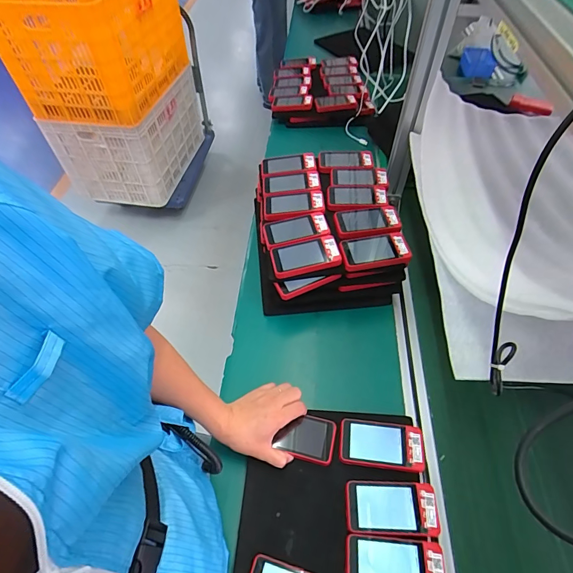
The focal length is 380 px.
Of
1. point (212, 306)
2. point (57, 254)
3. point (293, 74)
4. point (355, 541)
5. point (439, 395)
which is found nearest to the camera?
point (57, 254)

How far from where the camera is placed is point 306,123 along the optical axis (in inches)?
44.49

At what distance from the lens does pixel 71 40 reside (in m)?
1.286

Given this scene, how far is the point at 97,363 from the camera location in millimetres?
248

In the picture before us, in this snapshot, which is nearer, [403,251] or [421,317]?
[403,251]

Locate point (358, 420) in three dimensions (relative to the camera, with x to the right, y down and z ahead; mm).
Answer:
(112, 208, 578)

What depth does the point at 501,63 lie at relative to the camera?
4.864ft

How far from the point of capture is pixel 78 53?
1.303m

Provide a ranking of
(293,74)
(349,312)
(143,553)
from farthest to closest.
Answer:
(293,74), (349,312), (143,553)

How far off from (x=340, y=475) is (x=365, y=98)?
3.454ft

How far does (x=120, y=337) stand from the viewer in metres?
0.257

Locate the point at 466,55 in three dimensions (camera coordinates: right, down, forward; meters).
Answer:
(0.713, -0.914, 1.495)

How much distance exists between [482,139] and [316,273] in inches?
16.83

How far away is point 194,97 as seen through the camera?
6.242ft

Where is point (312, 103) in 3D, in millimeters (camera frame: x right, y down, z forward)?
(77, -547, 1127)

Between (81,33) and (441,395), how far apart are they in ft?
5.162

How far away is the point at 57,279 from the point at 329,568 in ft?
1.548

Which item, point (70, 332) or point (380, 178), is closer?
point (70, 332)

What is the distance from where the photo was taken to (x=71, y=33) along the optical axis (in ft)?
4.180

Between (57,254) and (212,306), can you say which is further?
(212,306)

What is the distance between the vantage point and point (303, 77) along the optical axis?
123.7cm

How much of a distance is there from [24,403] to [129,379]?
72 millimetres

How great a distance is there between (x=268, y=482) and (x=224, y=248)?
146.1cm
